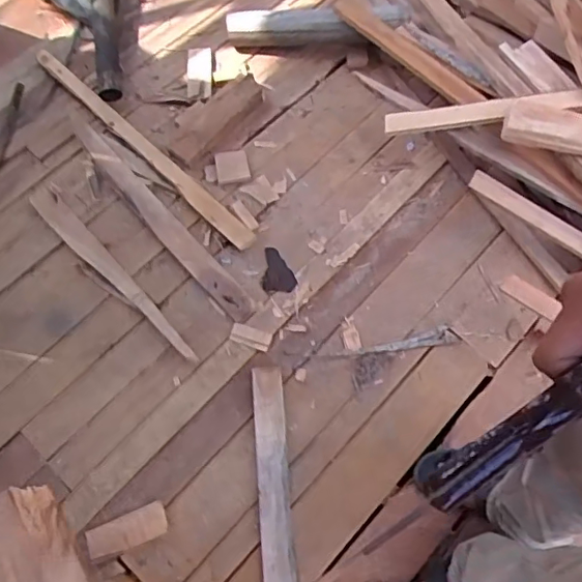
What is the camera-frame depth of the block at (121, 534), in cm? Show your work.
Edge pixels: (88, 550), (166, 515)
Physical span parallel to the image plane ≈ 16.1 cm
Span in pixels = √((166 - 88)² + (550 - 515)²) = 85 px
Focal length ≈ 590 px
Distance = focal length × physical span / span in pixels = 590 × 16.1 / 85 = 111.8 cm
